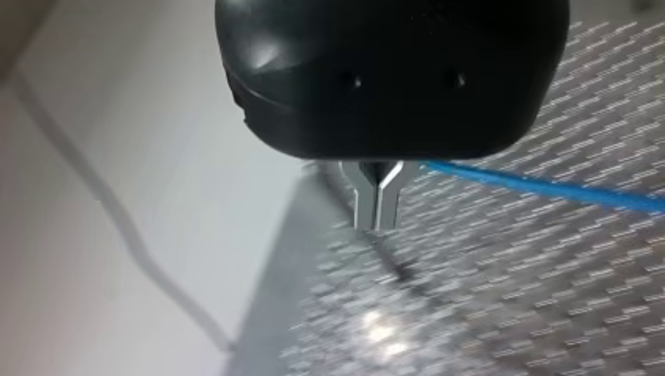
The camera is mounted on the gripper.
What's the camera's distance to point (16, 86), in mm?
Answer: 694 millimeters
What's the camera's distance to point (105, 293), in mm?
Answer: 453 millimeters
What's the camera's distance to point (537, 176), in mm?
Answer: 354 millimeters
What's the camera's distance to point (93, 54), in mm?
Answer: 665 millimeters
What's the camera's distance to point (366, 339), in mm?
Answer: 341 millimeters
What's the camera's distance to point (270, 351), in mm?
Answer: 362 millimeters
